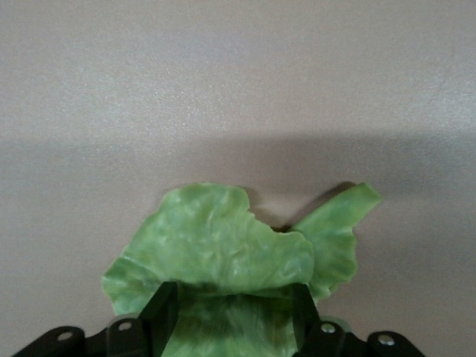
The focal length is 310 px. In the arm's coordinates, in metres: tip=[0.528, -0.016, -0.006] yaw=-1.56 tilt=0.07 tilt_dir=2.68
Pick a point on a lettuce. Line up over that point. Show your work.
Lettuce: pixel (227, 275)
Going straight down, the gripper lands at: (234, 306)
Gap right in the picture ≈ -0.002 m
Gap up in the picture ≈ 0.026 m
Picture right, in the arm's axes = (cos(yaw), sin(yaw)) = (cos(-1.56), sin(-1.56)) = (0.011, -1.000)
Picture up, in the arm's axes = (-sin(yaw), cos(yaw)) = (1.000, 0.011)
Move = gap right × picture right + gap up × picture up = -0.002 × (0.011, -1.000) + 0.026 × (1.000, 0.011) = (0.026, 0.002) m
Goal = tip + move = (0.528, -0.016) + (0.026, 0.002) = (0.554, -0.014) m
Distance to move = √(0.026² + 0.002²) = 0.026 m
Lined up to begin with (within 0.02 m)? 0.026 ≥ 0.02, so no
